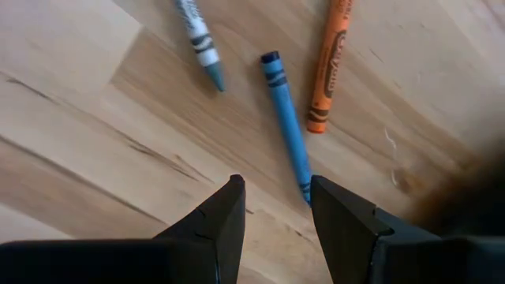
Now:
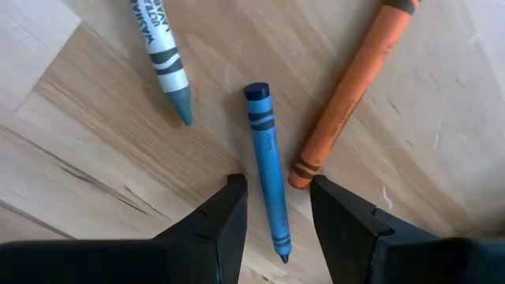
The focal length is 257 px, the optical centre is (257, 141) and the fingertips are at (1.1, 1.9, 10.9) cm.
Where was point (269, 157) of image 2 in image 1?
[286, 108]
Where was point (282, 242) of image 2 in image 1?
[308, 187]
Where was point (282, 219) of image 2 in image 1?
[305, 164]
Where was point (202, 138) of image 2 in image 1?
[231, 103]
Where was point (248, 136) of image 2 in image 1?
[267, 95]
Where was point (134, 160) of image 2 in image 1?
[181, 130]
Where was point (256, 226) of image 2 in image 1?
[282, 175]
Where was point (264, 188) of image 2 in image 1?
[285, 137]
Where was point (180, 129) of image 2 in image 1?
[214, 99]
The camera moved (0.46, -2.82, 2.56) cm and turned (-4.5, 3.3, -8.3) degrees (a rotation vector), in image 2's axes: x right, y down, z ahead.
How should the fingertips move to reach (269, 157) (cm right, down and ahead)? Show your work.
Same point in image 1: (286, 108)
Lens distortion: small
Without the rotation = (286, 108) rotated by (4.5, -3.3, 8.3) degrees = (277, 91)
Shift in y = 91 - 157 = -66 px
Pixels from centre = 91 - 141 = -50 px
Depth = (focal length * move down - pixels from centre * move ahead) / shift = (257 * (-2.82) - (-50) * 2.56) / (-66) = (-724.74 - (-128)) / (-66) = -596.74 / (-66) = 9.0 cm
Right of the camera = (x - centre x) * depth / focal length = (269 - 257) * 9.0 / 257 = 0.4 cm
Down from the camera = (y - centre y) * depth / focal length = (157 - 141) * 9.0 / 257 = 0.6 cm
Offset = (right, down, depth) - fingertips = (0.4, 0.6, 9.0) - (1.1, 1.9, 10.9) = (-0.7, -1.3, -1.9) cm
Between the fingers? no
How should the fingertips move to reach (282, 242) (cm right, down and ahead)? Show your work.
Same point in image 1: (308, 187)
Lens distortion: small
Without the rotation = (308, 187) rotated by (4.5, -3.3, 8.3) degrees = (287, 172)
Shift in y = 172 - 242 = -70 px
Pixels from centre = 172 - 141 = 31 px
Depth = (focal length * move down - pixels from centre * move ahead) / shift = (257 * (-2.82) - 31 * 2.56) / (-70) = (-724.74 - 79.36) / (-70) = -804.1 / (-70) = 11.5 cm
Right of the camera = (x - centre x) * depth / focal length = (282 - 257) * 11.5 / 257 = 1.1 cm
Down from the camera = (y - centre y) * depth / focal length = (242 - 141) * 11.5 / 257 = 4.5 cm
Offset = (right, down, depth) - fingertips = (1.1, 4.5, 11.5) - (1.1, 1.9, 10.9) = (0.0, 2.6, 0.6) cm
Between the fingers? no
